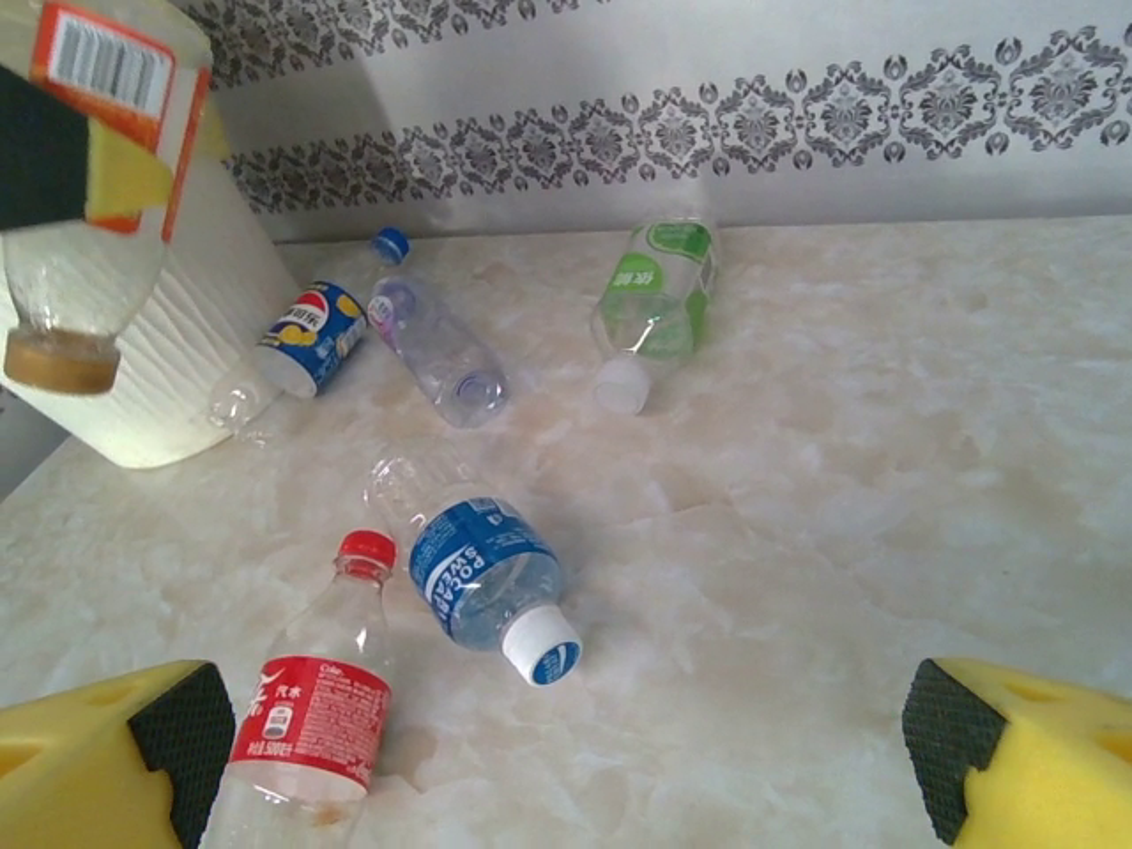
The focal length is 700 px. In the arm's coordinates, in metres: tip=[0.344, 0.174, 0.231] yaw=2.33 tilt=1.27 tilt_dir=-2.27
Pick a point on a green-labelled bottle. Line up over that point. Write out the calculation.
Green-labelled bottle: pixel (655, 294)
Spot straight below the gripper: below the image
Gap right in the image ≈ 0.005 m
Gap up in the image ≈ 0.315 m
Image right, in the arm's axes = (cos(yaw), sin(yaw)) = (cos(2.33), sin(2.33)) = (-0.688, 0.725)
Image up, in the arm's axes = (-sin(yaw), cos(yaw)) = (-0.725, -0.688)
Move = gap right × image right + gap up × image up = 0.005 × (-0.688, 0.725) + 0.315 × (-0.725, -0.688) = (-0.232, -0.213) m
Target = tip + move = (0.344, 0.174) + (-0.232, -0.213) = (0.112, -0.039) m
Length of the move = √((-0.232)² + (-0.213)²) = 0.315 m
Lined up before moving (within 0.02 m)? 0.315 ≥ 0.02, so no
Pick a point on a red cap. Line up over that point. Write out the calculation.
Red cap: pixel (368, 549)
Spot straight below the gripper: below the image
Gap right in the image ≈ -0.170 m
Gap up in the image ≈ 0.182 m
Image right, in the arm's axes = (cos(yaw), sin(yaw)) = (cos(2.33), sin(2.33)) = (-0.688, 0.725)
Image up, in the arm's axes = (-sin(yaw), cos(yaw)) = (-0.725, -0.688)
Move = gap right × image right + gap up × image up = -0.170 × (-0.688, 0.725) + 0.182 × (-0.725, -0.688) = (-0.015, -0.248) m
Target = tip + move = (0.344, 0.174) + (-0.015, -0.248) = (0.329, -0.074) m
Length of the move = √((-0.015)² + (-0.248)²) = 0.248 m
Lined up before moving (within 0.02 m)? 0.248 ≥ 0.02, so no
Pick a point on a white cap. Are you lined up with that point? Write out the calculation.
White cap: pixel (542, 644)
Spot straight below the gripper: below the image
Gap right in the image ≈ -0.069 m
Gap up in the image ≈ 0.108 m
Image right, in the arm's axes = (cos(yaw), sin(yaw)) = (cos(2.33), sin(2.33)) = (-0.688, 0.725)
Image up, in the arm's axes = (-sin(yaw), cos(yaw)) = (-0.725, -0.688)
Move = gap right × image right + gap up × image up = -0.069 × (-0.688, 0.725) + 0.108 × (-0.725, -0.688) = (-0.031, -0.124) m
Target = tip + move = (0.344, 0.174) + (-0.031, -0.124) = (0.313, 0.050) m
Length of the move = √((-0.031)² + (-0.124)²) = 0.128 m
Lined up (within 0.02 m)? 0.128 ≥ 0.02, so no
